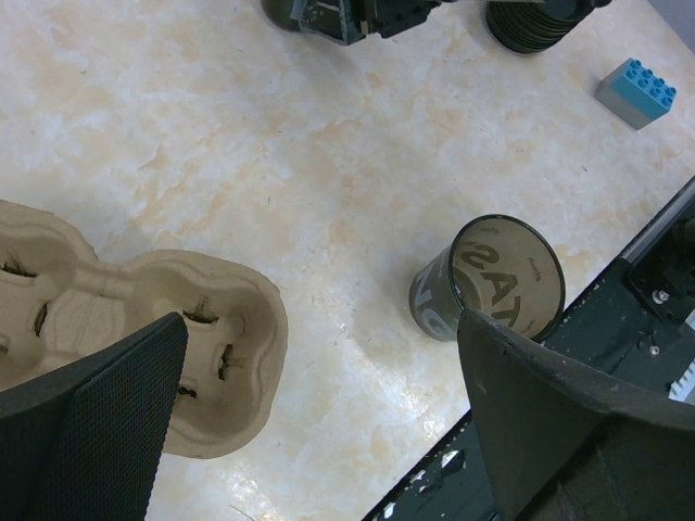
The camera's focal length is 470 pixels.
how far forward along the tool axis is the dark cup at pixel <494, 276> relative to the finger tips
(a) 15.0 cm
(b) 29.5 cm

a

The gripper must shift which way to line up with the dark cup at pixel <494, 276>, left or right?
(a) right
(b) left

a

